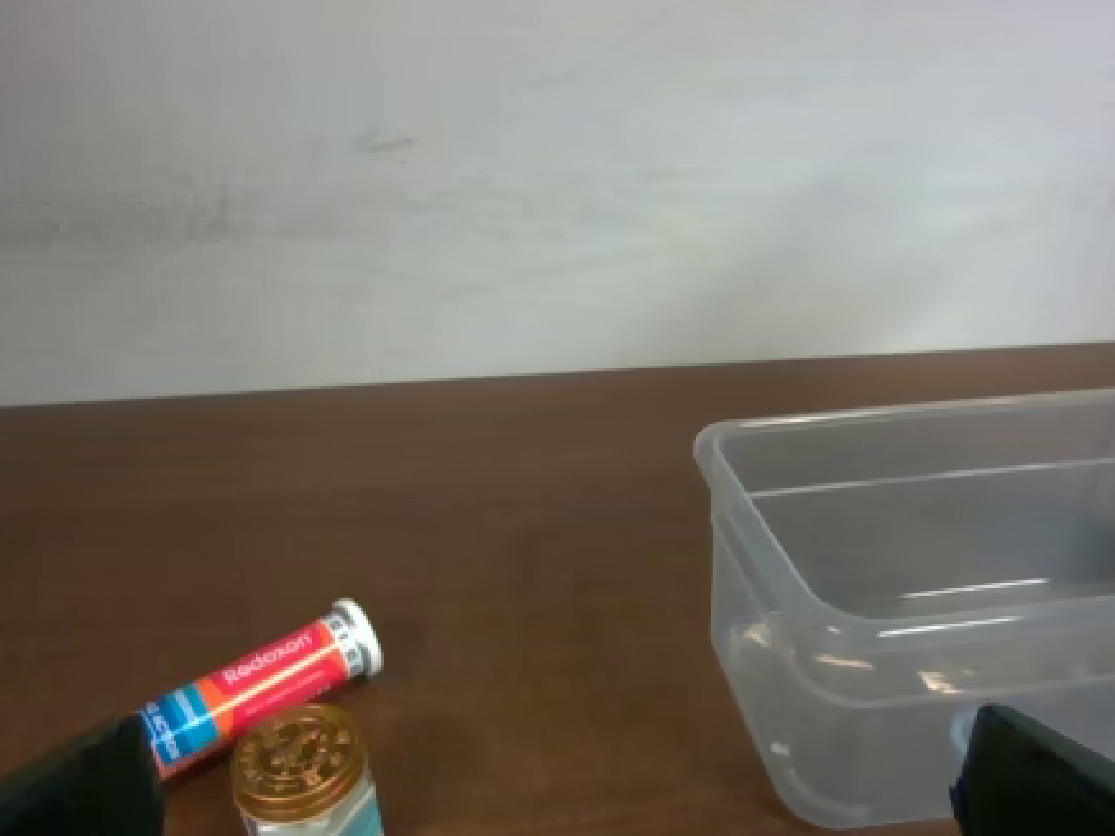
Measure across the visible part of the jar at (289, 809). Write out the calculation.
Actual span ~ 3.8 cm
Endpoints: (243, 825), (372, 782)
Apparent span = sqrt((372 - 243)**2 + (825 - 782)**2) = 136 px
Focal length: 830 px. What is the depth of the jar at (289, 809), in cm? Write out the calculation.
Depth = focal length * actual span / apparent span = 830 * 3.8 / 136 = 23.2 cm
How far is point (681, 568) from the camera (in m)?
0.414
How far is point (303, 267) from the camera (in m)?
0.572
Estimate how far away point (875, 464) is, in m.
0.345
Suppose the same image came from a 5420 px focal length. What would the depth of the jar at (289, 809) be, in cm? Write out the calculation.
Depth = focal length * actual span / apparent span = 5420 * 3.8 / 136 = 151.4 cm
